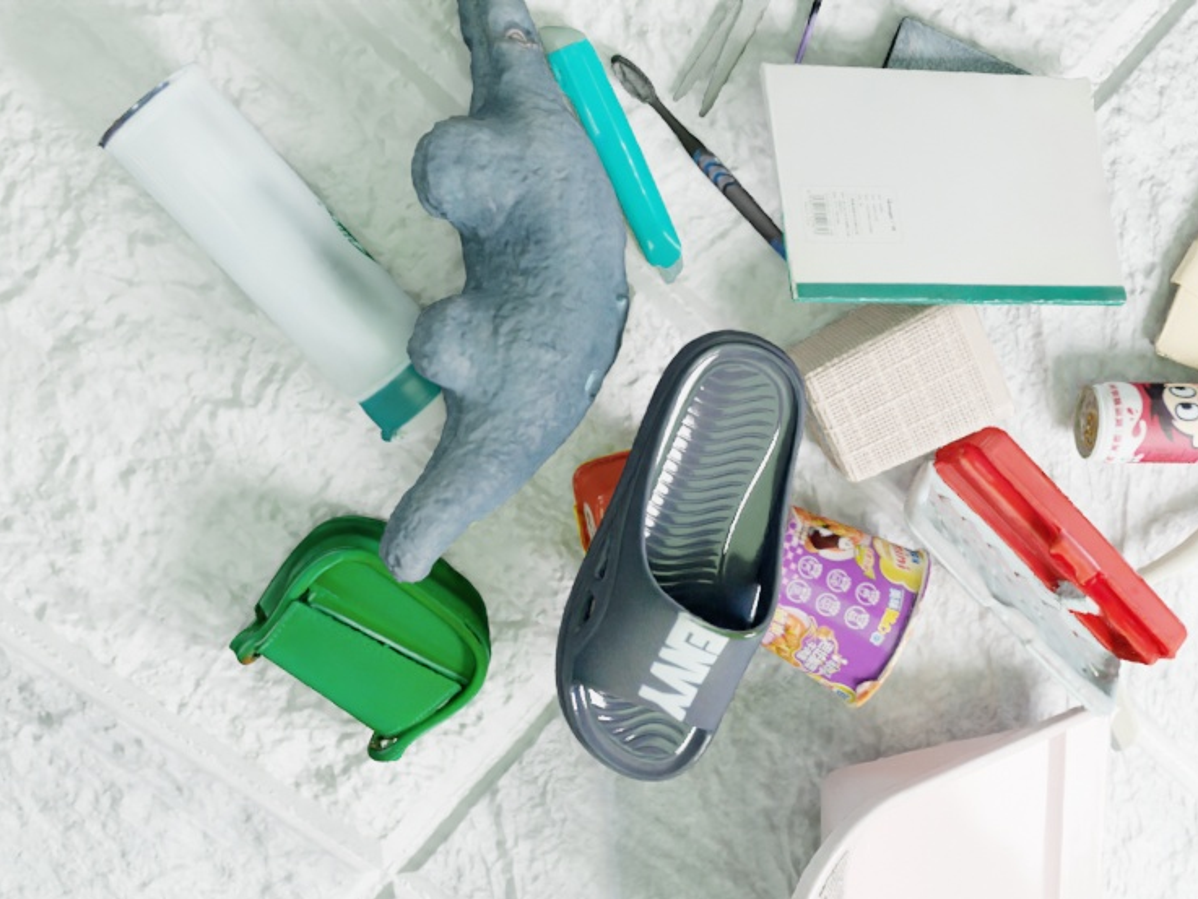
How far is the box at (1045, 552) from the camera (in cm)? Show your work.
Edges: (944, 446), (1151, 665)
Physical size across the view ≈ 19.5 cm
Size in pixels = √((1151 − 944)² + (665 − 446)²) = 301 px
Focal length ≈ 1490 px
Depth = focal length × physical size / size in pixels = 1490 × 19.5 / 301 = 96.5 cm
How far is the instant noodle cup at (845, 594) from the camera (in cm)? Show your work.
Edges: (872, 534), (818, 684)
Physical size across the view ≈ 10.0 cm
Size in pixels = √((872 − 818)² + (684 − 534)²) = 159 px
Depth = focal length × physical size / size in pixels = 1490 × 10.0 / 159 = 93.7 cm
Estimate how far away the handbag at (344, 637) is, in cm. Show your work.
Edges: (283, 563), (470, 702)
Physical size across the view ≈ 14.0 cm
Size in pixels = √((470 − 283)² + (702 − 563)²) = 233 px
Depth = focal length × physical size / size in pixels = 1490 × 14.0 / 233 = 89.5 cm
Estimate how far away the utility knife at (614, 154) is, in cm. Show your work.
Edges: (559, 27), (677, 274)
Physical size across the view ≈ 16.0 cm
Size in pixels = √((677 − 559)² + (274 − 27)²) = 274 px
Depth = focal length × physical size / size in pixels = 1490 × 16.0 / 274 = 87.0 cm
